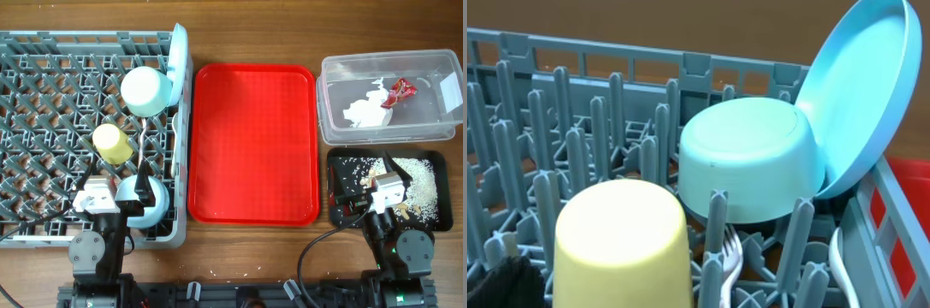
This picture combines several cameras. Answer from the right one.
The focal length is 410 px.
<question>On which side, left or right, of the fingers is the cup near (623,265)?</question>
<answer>left</answer>
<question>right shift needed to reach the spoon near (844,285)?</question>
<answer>Yep.</answer>
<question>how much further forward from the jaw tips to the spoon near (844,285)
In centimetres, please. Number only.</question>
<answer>12.5</answer>
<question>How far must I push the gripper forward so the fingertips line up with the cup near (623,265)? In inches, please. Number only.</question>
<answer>2.1</answer>
